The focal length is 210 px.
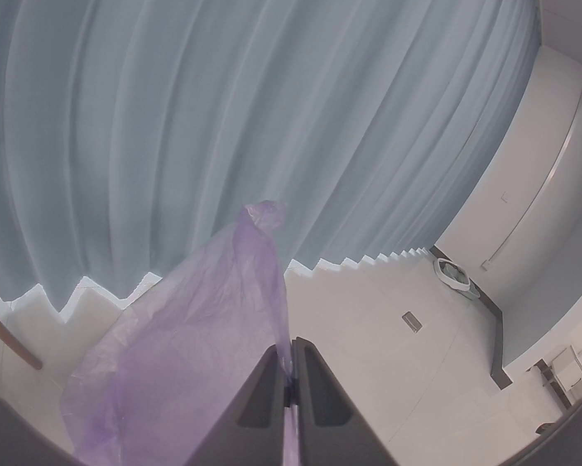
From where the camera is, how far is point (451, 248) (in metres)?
1.770

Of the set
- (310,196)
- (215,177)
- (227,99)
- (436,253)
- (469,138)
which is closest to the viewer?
(227,99)

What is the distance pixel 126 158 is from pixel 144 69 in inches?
6.55

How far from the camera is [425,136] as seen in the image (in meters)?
0.775

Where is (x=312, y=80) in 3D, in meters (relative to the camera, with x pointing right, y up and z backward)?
(0.048, 0.328, -0.403)

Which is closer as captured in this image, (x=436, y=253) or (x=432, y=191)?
(x=432, y=191)

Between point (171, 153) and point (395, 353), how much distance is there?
104.7 cm

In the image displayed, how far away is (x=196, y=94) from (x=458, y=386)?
143.4 centimetres

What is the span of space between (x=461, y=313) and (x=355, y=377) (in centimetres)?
121.1

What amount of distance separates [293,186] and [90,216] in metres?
0.559

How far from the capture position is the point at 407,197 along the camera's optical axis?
1.017 meters

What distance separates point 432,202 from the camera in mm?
1218

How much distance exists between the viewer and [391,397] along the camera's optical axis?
60.3 centimetres

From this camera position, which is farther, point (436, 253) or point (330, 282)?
point (436, 253)

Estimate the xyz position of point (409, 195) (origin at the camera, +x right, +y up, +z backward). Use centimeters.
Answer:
(61.1, 19.1, -101.6)

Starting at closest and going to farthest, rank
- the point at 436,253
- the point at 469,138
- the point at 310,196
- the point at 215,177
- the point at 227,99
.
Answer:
the point at 227,99 < the point at 215,177 < the point at 310,196 < the point at 469,138 < the point at 436,253

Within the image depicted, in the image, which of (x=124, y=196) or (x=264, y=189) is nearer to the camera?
(x=124, y=196)

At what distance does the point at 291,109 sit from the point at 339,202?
1.454ft

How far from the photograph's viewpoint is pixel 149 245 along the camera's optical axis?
1.701 feet

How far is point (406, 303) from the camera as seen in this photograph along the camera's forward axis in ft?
3.655

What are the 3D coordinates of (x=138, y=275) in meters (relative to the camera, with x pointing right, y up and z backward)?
(-0.444, -0.124, -0.539)

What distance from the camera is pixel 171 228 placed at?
1.582ft

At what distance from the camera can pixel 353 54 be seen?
1.537 ft
